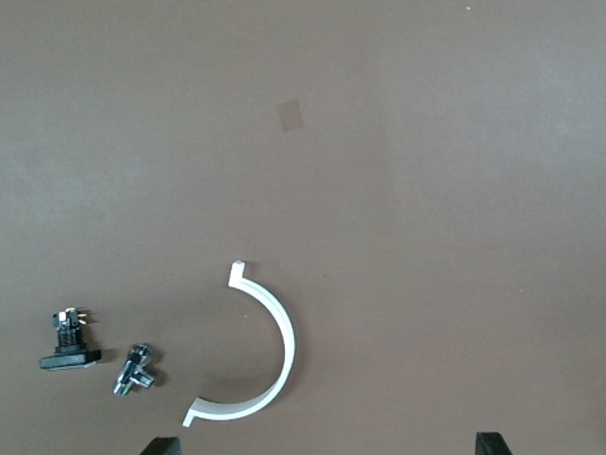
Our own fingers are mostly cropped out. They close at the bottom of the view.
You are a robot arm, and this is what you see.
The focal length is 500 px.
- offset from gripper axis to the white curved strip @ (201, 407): left by 170 mm, then down by 139 mm
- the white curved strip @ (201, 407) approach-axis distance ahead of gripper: 382 mm
